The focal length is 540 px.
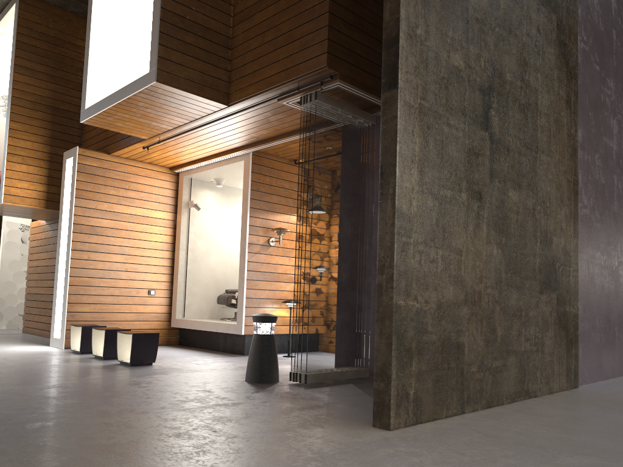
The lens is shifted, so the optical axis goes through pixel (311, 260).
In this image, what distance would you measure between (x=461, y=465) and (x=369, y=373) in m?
3.15

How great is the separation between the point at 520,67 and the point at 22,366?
6.08 metres

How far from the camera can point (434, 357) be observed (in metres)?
3.93

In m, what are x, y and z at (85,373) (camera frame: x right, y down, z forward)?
(-2.38, 1.19, 5.68)

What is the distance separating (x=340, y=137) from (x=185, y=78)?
71.8 inches

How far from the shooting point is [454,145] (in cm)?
422

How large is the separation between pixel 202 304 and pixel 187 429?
245 inches

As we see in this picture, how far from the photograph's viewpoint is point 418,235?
3.84 metres

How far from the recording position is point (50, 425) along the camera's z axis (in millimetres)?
3366

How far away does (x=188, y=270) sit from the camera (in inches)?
368

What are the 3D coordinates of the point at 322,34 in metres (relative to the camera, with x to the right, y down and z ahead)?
(0.11, -2.18, 5.20)

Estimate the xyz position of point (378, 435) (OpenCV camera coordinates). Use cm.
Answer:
(42, 111, 343)

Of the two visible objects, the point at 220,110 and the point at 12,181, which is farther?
the point at 12,181

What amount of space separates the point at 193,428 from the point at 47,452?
0.88 meters

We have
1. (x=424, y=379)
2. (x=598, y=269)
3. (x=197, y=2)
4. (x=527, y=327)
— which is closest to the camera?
(x=424, y=379)

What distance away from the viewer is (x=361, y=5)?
18.1ft

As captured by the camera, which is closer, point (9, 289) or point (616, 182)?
point (616, 182)

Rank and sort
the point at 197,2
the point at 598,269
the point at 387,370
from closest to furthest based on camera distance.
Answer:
the point at 387,370
the point at 197,2
the point at 598,269

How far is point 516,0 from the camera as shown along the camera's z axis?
16.7 feet

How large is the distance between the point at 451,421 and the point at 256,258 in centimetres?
464

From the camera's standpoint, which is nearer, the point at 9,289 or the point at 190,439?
the point at 190,439

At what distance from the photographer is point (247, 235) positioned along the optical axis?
7.91 metres

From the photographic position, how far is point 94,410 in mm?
3871
